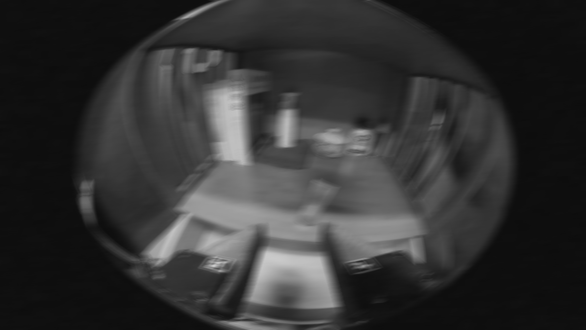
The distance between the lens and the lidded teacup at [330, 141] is 36 centimeters.
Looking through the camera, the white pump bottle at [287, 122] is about 35 centimeters away.
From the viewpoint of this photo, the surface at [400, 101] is 31 centimeters away.
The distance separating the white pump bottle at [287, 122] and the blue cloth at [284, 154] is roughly 9 centimeters.
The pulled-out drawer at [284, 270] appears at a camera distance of 23 centimeters.
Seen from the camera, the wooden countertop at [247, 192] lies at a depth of 27 centimeters.
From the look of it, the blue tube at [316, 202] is 23 centimeters from the camera.
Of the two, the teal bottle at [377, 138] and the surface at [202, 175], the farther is the teal bottle at [377, 138].
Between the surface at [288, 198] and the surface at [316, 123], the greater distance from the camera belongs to the surface at [316, 123].
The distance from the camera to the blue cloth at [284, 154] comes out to 38 centimeters.
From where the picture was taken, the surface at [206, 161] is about 30 centimeters away.
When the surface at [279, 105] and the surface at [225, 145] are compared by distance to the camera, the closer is the surface at [225, 145].
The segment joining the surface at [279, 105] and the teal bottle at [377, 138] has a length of 31 centimeters.
